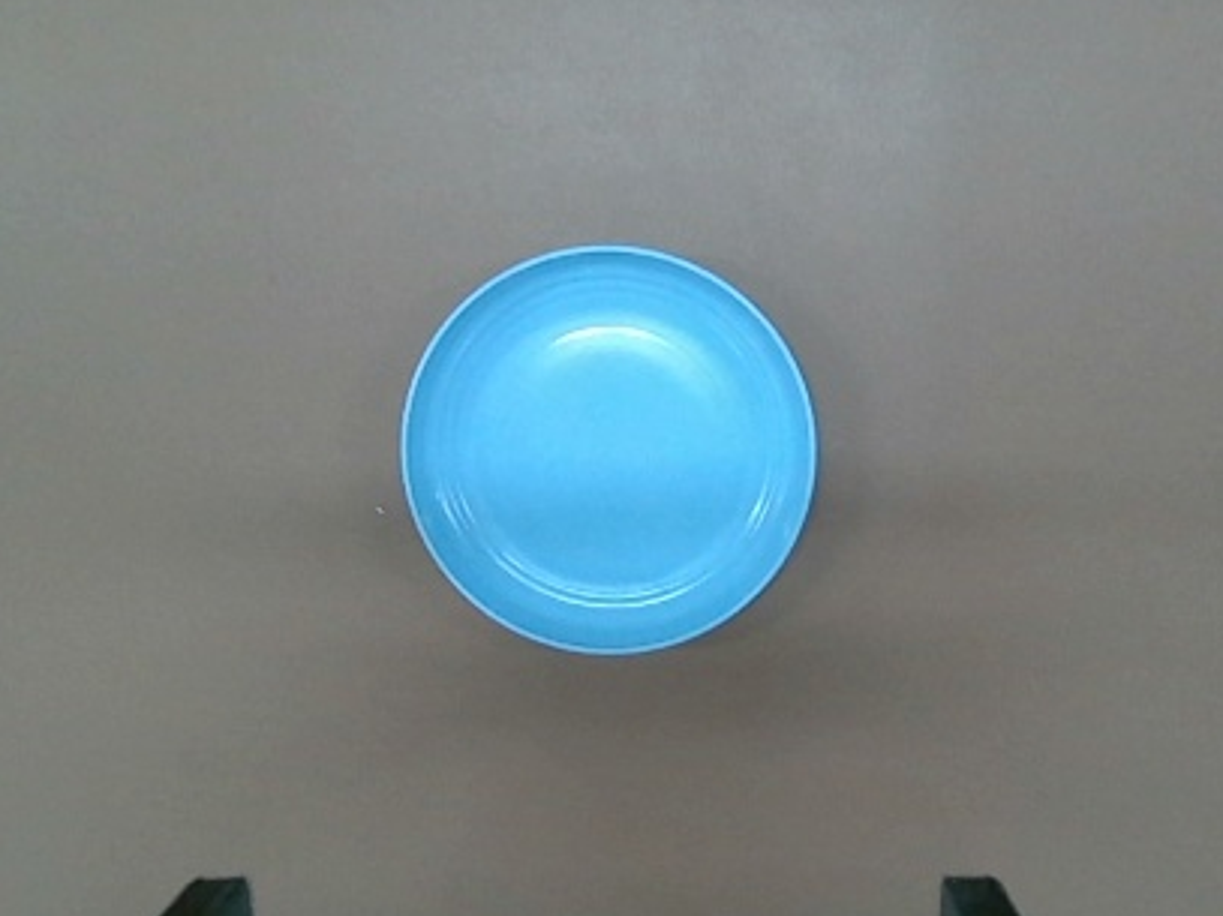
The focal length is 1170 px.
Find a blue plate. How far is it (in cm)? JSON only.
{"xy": [608, 418], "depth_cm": 56.9}
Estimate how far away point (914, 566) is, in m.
0.586
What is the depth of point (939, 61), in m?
0.545
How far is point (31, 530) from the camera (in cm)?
58.8
